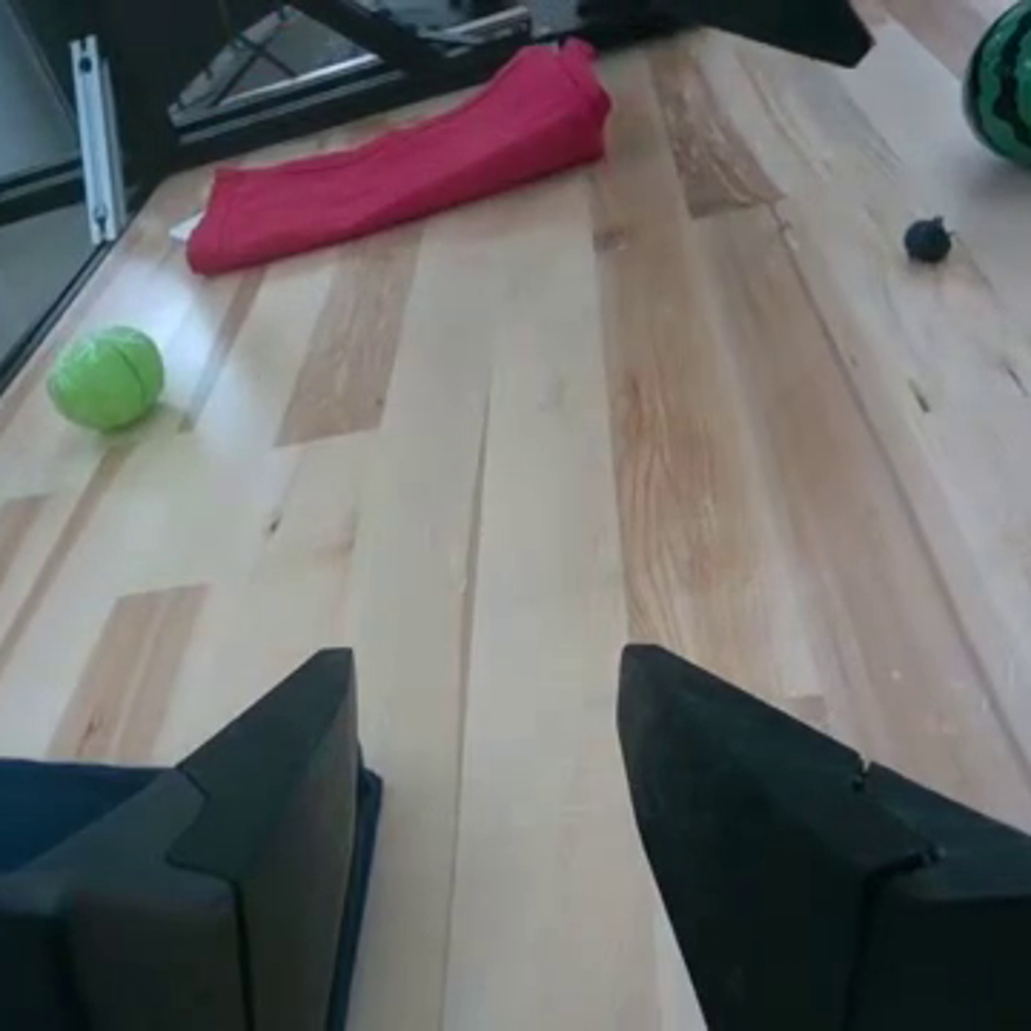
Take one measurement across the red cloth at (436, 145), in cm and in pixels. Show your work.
Actual size ≈ 24.0 cm
Opposite edges: (198, 225), (603, 90)
Size in pixels = √((603 - 198)² + (225 - 90)²) = 427 px
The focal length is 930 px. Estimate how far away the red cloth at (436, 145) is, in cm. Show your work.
Depth = focal length · actual size / size in pixels = 930 · 24.0 / 427 = 52.3 cm
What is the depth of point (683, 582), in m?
0.256
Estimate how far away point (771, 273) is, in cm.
35.9
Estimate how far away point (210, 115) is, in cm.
72.4
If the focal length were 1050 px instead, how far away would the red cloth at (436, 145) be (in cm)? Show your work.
Depth = focal length · actual size / size in pixels = 1050 · 24.0 / 427 = 59.0 cm
